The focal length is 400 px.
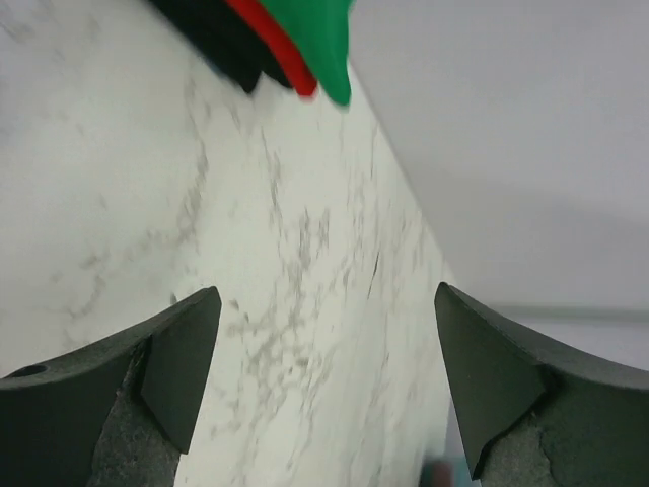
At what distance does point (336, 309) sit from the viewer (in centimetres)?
50.9

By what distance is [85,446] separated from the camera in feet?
0.221

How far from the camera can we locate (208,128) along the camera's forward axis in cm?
33.9

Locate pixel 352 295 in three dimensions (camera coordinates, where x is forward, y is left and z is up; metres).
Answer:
(0.546, -0.031, -0.069)

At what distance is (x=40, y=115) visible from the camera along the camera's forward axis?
0.230 metres

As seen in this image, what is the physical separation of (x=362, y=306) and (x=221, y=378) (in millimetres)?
271

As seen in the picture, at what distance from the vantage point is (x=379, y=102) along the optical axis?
61.5 centimetres

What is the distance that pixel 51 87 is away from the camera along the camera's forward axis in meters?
0.236

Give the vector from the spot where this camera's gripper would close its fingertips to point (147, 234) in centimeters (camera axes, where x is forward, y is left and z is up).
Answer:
(13.8, 13.1, 2.6)

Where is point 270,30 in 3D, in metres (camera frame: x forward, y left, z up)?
(0.287, 0.043, 0.156)

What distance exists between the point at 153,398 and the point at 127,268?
0.677 ft

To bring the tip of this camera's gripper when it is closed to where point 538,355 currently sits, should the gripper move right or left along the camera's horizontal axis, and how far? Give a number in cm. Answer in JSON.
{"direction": "right", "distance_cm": 4.5}

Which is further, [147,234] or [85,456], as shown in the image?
[147,234]

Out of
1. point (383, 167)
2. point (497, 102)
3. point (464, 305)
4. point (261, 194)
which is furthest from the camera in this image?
point (383, 167)

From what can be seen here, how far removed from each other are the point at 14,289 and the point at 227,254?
161 mm

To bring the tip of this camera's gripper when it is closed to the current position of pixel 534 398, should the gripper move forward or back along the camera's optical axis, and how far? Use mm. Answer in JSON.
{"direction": "back", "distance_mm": 73}

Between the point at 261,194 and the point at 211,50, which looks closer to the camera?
the point at 211,50

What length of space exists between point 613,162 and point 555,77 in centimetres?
18.8

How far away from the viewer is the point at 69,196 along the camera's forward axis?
24.3 cm

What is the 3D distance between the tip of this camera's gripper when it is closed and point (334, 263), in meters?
0.360

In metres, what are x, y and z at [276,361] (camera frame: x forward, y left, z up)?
(0.403, 0.054, -0.118)

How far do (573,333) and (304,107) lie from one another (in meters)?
0.880

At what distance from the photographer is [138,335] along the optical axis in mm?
95

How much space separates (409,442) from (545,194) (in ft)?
1.637

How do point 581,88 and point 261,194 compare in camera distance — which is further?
point 581,88

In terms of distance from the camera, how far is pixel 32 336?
223 millimetres

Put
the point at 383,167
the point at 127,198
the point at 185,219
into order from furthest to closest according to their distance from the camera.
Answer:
the point at 383,167, the point at 185,219, the point at 127,198
